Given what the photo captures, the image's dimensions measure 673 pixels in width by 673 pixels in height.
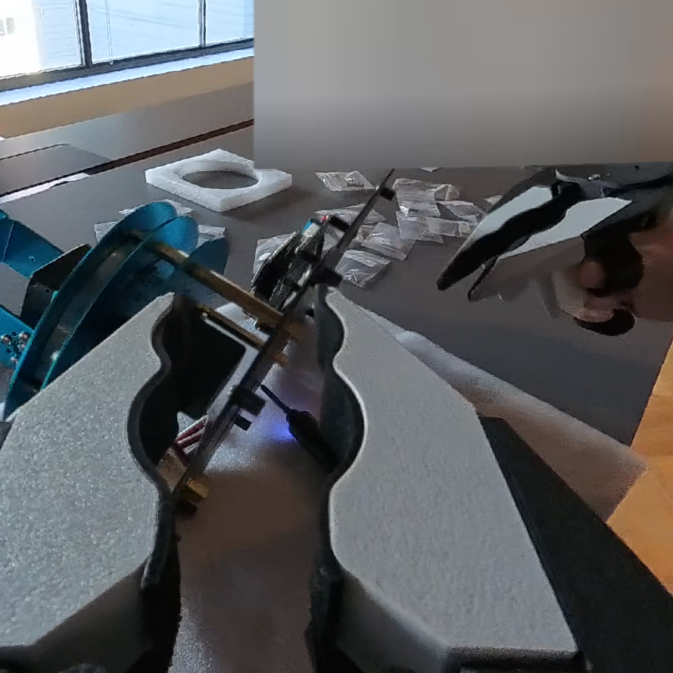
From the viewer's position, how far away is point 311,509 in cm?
30.8

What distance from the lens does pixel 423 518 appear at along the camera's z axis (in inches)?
3.12

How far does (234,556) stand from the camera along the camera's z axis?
10.92 inches

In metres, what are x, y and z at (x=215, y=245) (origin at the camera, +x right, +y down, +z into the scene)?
(-0.053, -0.038, 0.247)

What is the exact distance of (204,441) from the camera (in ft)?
0.723

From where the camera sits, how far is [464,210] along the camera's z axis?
0.681 metres

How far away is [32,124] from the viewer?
3.399 meters

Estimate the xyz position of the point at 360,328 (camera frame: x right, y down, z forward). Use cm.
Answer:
(0.3, -0.1, 11.8)

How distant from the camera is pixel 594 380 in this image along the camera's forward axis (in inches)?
17.55

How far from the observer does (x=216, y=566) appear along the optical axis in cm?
27.2

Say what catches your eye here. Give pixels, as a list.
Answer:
- black base plate [256,359]
